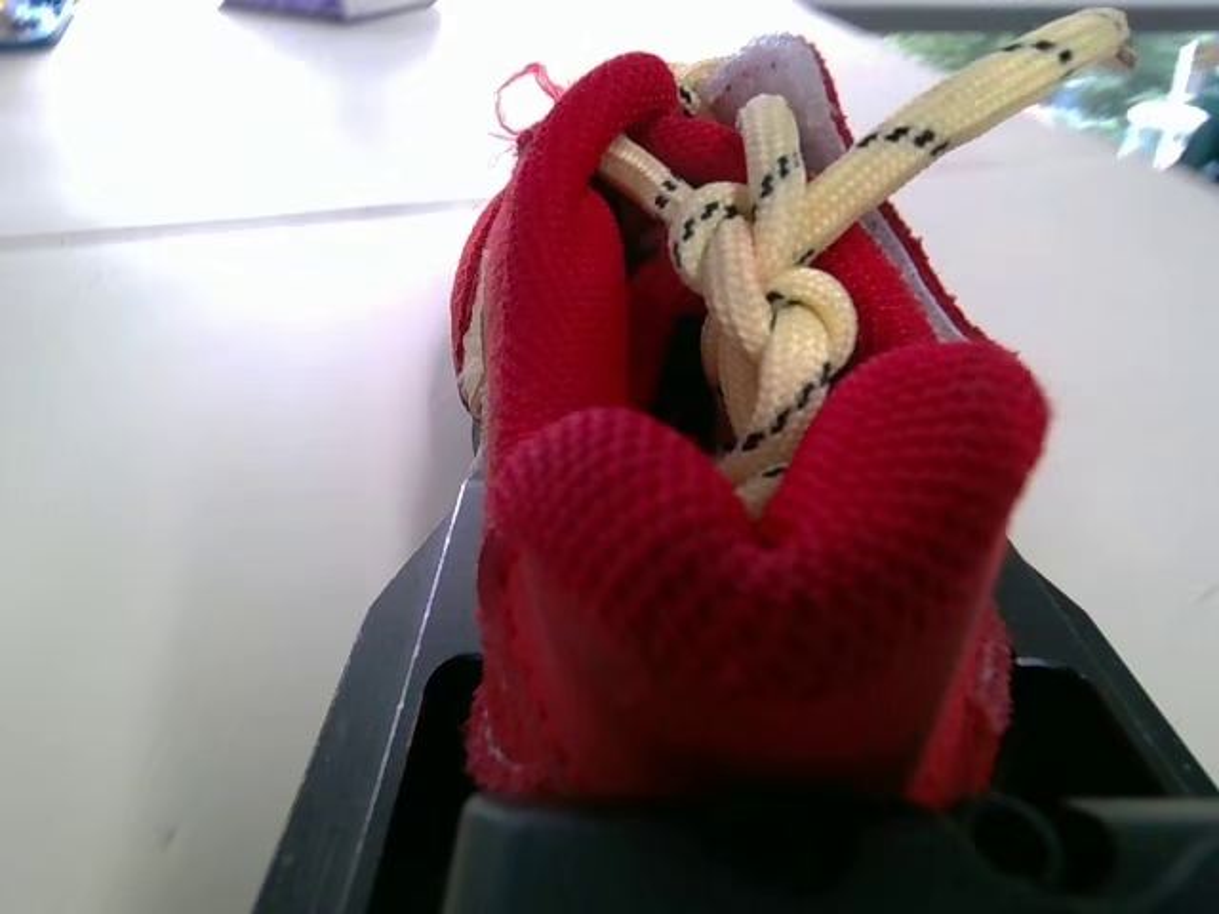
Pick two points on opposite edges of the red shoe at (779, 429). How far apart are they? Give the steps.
Actual size ≈ 4.3 cm
Edge pixels: (483, 423), (1043, 435)
Apparent size = √((1043 - 483)² + (435 - 423)²) = 560 px
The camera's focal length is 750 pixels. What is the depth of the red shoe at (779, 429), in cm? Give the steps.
Depth = focal length × actual size / apparent size = 750 × 4.3 / 560 = 5.8 cm
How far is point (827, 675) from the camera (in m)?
0.05
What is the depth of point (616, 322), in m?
0.07
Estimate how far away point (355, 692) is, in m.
0.06
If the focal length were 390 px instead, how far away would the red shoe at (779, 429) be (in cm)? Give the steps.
Depth = focal length × actual size / apparent size = 390 × 4.3 / 560 = 3.0 cm
